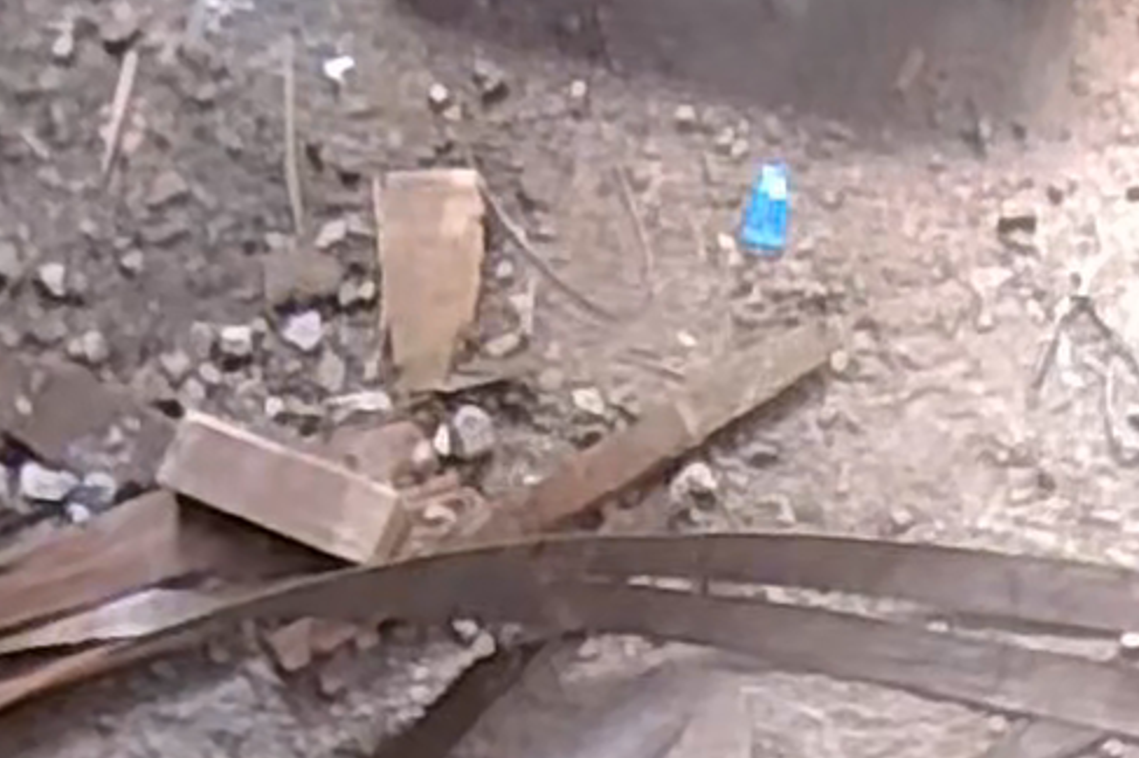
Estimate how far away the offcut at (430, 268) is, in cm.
101.9
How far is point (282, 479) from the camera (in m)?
0.953
